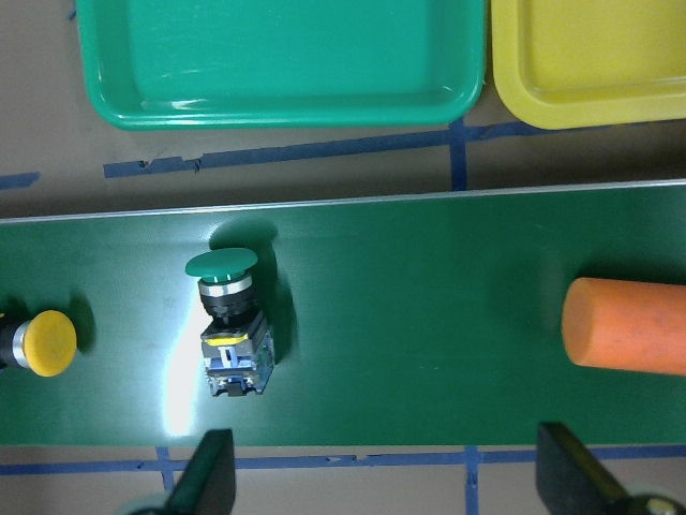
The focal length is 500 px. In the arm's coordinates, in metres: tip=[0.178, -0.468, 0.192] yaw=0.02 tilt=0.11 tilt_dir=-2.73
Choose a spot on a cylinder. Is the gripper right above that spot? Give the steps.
Cylinder: pixel (620, 324)
Spot straight below the gripper: (389, 322)
Error right in the picture ≈ 0.115 m
Error up in the picture ≈ 0.007 m
Picture right, in the arm's axes = (cos(yaw), sin(yaw)) = (cos(0.02), sin(0.02)) = (1.000, 0.020)
Picture up, in the arm's axes = (-sin(yaw), cos(yaw)) = (-0.020, 1.000)
Move = error right × picture right + error up × picture up = 0.115 × (1.000, 0.020) + 0.007 × (-0.020, 1.000) = (0.115, 0.009) m
Goal = tip + move = (0.178, -0.468) + (0.115, 0.009) = (0.293, -0.459) m
Distance to move = √(0.115² + 0.009²) = 0.115 m
Lined up (within 0.02 m)? 0.115 ≥ 0.02, so no
